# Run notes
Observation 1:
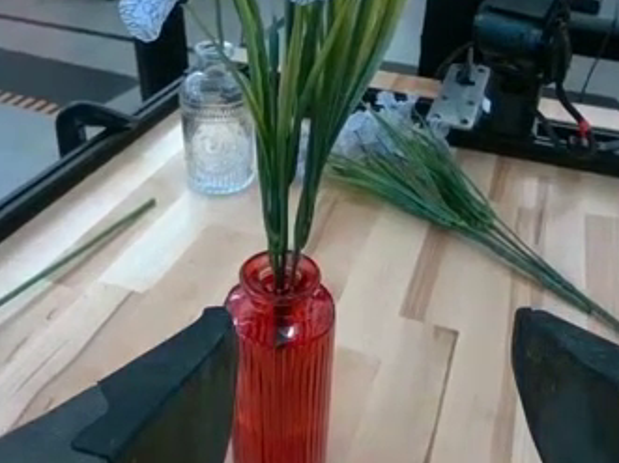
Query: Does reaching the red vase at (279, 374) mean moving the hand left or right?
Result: left
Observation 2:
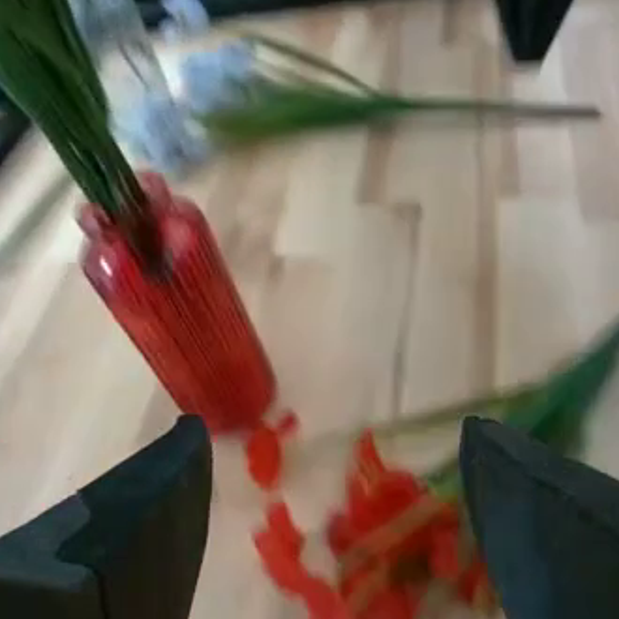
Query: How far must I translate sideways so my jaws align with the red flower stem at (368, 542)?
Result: right: 20 millimetres
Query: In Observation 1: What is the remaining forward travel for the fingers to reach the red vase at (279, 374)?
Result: 131 millimetres
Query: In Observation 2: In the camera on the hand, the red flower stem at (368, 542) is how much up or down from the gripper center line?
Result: down: 89 millimetres
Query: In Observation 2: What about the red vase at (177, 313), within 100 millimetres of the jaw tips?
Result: nope
